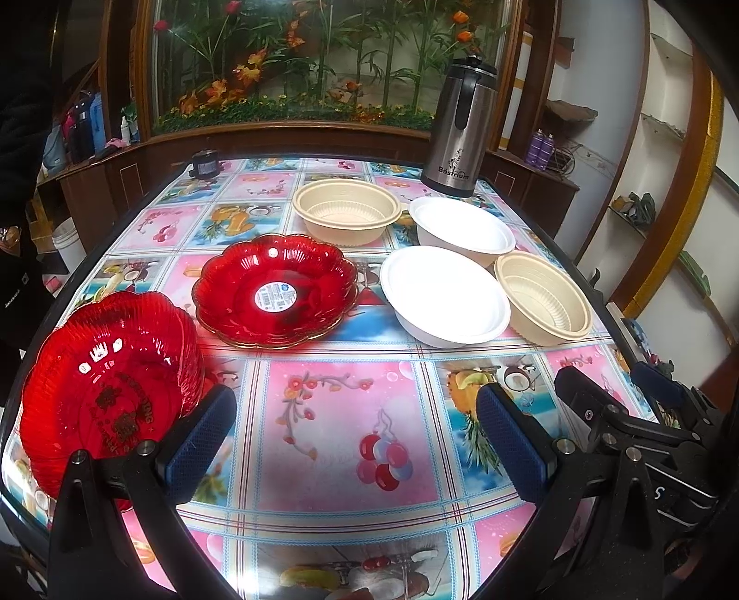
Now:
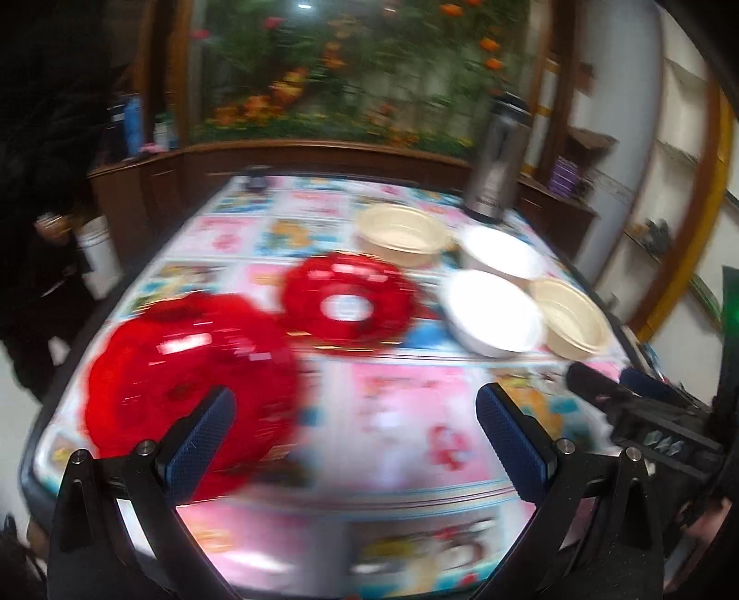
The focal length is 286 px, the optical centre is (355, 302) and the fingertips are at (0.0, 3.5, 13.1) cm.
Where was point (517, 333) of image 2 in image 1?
[477, 317]
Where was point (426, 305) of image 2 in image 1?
[369, 289]
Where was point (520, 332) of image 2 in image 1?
[481, 316]
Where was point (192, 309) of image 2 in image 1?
[115, 310]
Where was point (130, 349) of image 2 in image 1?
[63, 357]
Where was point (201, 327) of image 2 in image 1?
[122, 330]
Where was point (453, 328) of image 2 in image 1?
[398, 315]
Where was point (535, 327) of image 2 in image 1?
[500, 310]
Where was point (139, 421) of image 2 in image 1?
[73, 430]
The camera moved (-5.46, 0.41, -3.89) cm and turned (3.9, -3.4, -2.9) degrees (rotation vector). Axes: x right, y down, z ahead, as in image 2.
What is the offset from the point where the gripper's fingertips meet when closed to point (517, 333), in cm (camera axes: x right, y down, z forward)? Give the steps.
Same point in image 1: (477, 317)
Lens distortion: too large to triangulate
Estimated depth ≈ 30.6 cm
Right of the camera ≈ 19.8 cm
Down from the camera ≈ 3.7 cm
From the fingertips = (right, down, depth) − fingertips = (19.8, 3.7, 30.6) − (0.0, 3.5, 13.1) = (19.8, 0.2, 17.5) cm
Would the fingertips close on that exact spot? no
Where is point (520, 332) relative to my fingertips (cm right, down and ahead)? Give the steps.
Same point in image 1: (481, 316)
Lens distortion: too large to triangulate
Estimated depth ≈ 30.0 cm
Right of the camera ≈ 19.9 cm
Down from the camera ≈ 3.5 cm
From the fingertips = (right, down, depth) − fingertips = (19.9, 3.5, 30.0) − (0.0, 3.5, 13.1) = (19.9, 0.0, 16.9) cm
Would the fingertips close on that exact spot? no
